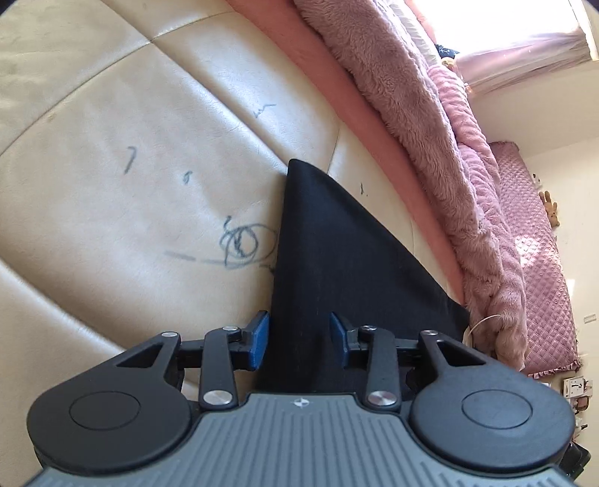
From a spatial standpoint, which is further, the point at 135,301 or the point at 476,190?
the point at 476,190

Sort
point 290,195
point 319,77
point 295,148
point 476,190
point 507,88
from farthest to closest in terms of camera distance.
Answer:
1. point 507,88
2. point 476,190
3. point 319,77
4. point 295,148
5. point 290,195

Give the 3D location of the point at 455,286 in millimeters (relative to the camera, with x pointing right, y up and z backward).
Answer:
(372, -86, -598)

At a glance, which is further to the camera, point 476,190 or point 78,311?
point 476,190

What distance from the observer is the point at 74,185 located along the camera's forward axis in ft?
0.326

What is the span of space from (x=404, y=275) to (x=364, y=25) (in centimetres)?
33.8

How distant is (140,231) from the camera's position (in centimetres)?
12.4

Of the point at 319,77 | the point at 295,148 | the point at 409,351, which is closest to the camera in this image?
the point at 409,351

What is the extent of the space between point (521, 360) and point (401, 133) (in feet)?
2.377

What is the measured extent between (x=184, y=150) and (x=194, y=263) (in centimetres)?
6.9

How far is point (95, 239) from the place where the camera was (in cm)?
10.5

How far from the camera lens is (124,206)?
11.9cm

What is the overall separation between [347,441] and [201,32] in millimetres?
283

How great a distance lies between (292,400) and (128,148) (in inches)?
5.71

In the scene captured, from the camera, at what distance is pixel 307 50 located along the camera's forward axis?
29.2 cm

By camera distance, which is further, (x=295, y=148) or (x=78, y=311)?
(x=295, y=148)

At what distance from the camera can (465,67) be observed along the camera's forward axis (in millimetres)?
1537

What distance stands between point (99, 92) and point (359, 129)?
31.9cm

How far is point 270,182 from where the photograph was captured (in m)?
0.202

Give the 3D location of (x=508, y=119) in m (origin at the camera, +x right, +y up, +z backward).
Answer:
(1.787, 1.125, -1.711)

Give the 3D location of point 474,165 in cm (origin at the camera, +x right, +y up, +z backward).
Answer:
(77.5, 38.0, -103.3)

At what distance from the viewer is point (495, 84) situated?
4.970 feet

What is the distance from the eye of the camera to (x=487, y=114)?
1.775 metres
